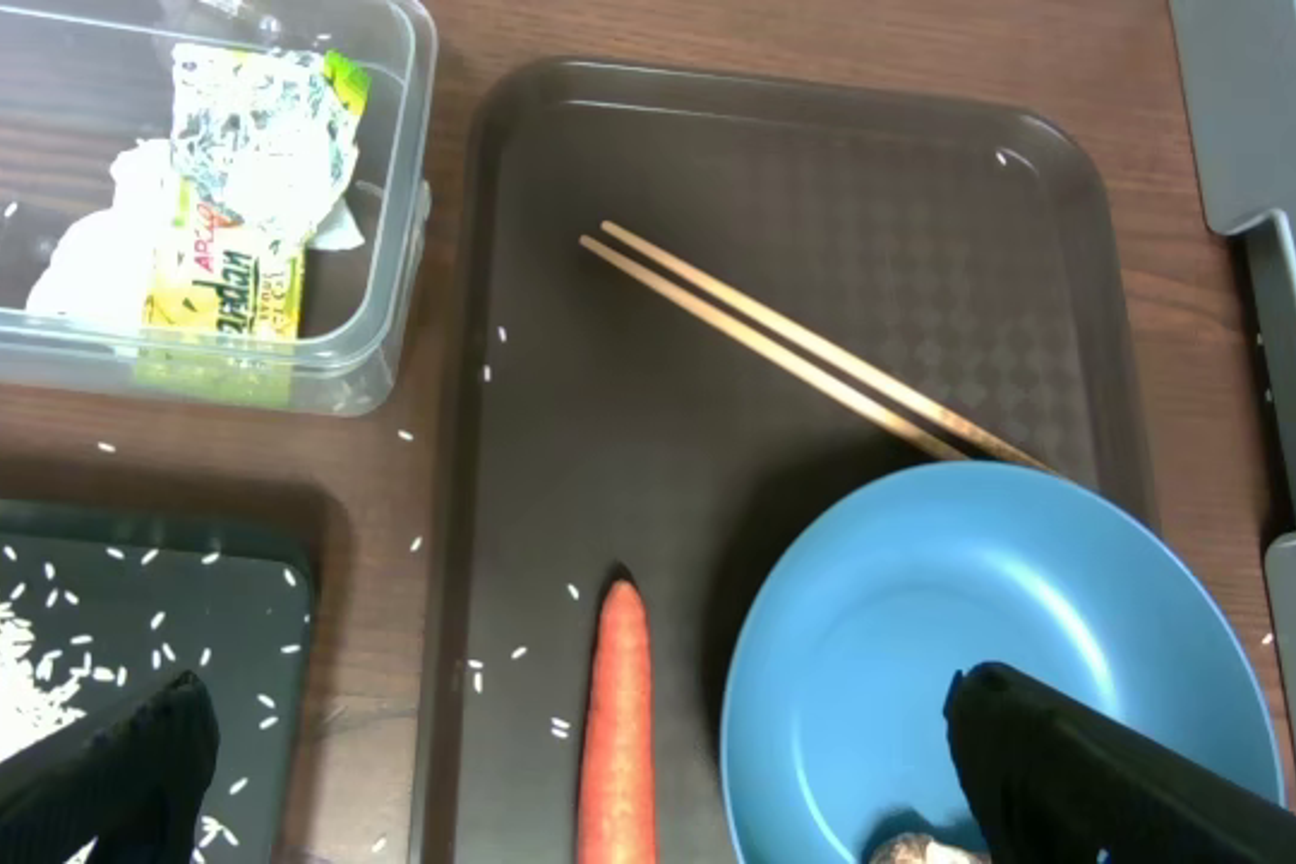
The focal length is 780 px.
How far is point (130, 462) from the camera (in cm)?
30.1
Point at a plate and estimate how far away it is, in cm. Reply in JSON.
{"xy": [970, 565], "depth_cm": 31.4}
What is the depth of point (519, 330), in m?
0.329
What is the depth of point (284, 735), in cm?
28.0
